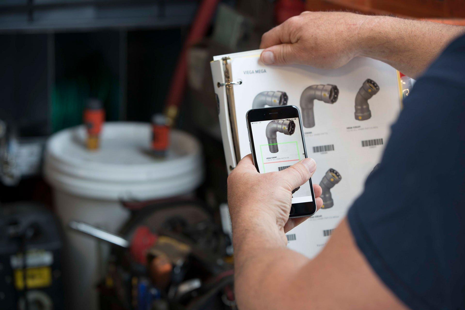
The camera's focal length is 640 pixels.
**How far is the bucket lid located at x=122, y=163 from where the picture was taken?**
Somewhere near 127.1 cm.

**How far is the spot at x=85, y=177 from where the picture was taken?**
Somewhere near 119.2 cm.

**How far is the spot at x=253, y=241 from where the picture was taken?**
Somewhere near 62.3 cm.

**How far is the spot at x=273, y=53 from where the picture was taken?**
Somewhere near 77.2 cm.

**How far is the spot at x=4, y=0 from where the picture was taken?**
Somewhere near 126.2 cm.

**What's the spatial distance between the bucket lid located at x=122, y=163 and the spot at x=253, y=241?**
~69.4 cm

